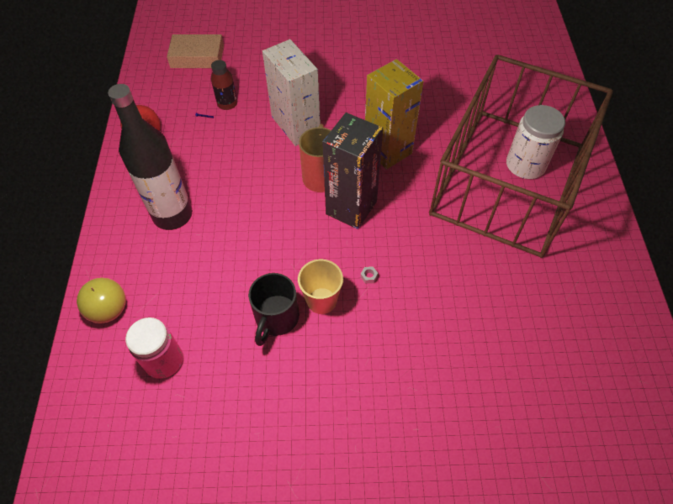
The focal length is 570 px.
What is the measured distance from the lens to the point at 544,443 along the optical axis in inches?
33.49

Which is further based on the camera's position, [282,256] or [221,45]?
[221,45]

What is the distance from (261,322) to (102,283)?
271mm

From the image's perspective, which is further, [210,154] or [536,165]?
[210,154]

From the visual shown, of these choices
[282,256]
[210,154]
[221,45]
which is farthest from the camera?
[221,45]

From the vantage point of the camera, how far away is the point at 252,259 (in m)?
1.021

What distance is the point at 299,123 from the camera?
111.4 cm

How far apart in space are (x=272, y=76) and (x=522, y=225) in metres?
0.529

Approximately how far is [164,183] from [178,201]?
6.2 centimetres

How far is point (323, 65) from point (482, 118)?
37.2 cm

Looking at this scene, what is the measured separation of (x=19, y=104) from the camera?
216.2 cm

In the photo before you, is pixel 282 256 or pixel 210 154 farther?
pixel 210 154

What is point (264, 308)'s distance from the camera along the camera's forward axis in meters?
0.966

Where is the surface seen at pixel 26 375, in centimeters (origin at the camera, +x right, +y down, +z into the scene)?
(-86.6, 34.7, 160.4)

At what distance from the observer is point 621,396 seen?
2.909 ft

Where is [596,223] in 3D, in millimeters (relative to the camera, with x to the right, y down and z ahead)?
(478, -53, 1056)

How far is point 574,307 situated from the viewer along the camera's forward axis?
96.7cm

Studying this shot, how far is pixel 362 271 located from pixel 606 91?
54.3cm

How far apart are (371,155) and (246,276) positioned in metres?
0.302

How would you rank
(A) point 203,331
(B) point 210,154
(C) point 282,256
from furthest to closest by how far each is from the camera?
(B) point 210,154
(C) point 282,256
(A) point 203,331

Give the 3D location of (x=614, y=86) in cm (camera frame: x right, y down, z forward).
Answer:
(105.9, -63.3, 218.7)

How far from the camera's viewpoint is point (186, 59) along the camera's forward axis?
1.263 m

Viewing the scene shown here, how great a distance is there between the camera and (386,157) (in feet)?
3.604
